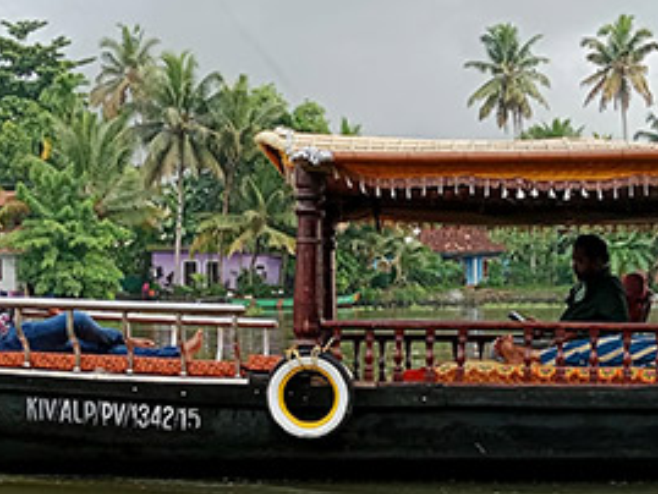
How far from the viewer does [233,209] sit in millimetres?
34860

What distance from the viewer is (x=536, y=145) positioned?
18.3 ft

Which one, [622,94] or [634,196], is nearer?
[634,196]

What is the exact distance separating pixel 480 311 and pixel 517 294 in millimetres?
4974

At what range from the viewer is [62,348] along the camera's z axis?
6115mm

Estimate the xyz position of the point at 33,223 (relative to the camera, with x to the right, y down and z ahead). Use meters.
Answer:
(-7.08, -0.53, 28.31)

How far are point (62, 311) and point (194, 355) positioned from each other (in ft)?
2.34

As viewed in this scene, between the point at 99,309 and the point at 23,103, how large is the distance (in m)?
37.8

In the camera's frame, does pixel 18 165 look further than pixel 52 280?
Yes

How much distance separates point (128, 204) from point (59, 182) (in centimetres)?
201

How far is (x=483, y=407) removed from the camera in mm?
5602

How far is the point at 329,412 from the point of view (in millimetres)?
5571

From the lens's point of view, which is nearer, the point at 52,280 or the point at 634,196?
the point at 634,196

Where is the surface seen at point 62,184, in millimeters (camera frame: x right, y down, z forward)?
(-6367, -1468, 28313)

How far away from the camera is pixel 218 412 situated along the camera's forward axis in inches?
224

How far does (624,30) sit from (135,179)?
62.1ft

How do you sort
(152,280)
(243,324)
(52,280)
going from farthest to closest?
(152,280) → (52,280) → (243,324)

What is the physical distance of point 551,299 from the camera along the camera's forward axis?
33.4m

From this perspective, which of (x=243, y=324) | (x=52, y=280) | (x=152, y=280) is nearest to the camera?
(x=243, y=324)

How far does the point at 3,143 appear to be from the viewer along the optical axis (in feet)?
119

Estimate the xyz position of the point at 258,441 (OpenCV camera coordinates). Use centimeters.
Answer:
(-35, 96, 567)

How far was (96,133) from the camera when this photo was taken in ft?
98.5

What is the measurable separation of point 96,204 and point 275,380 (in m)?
24.5
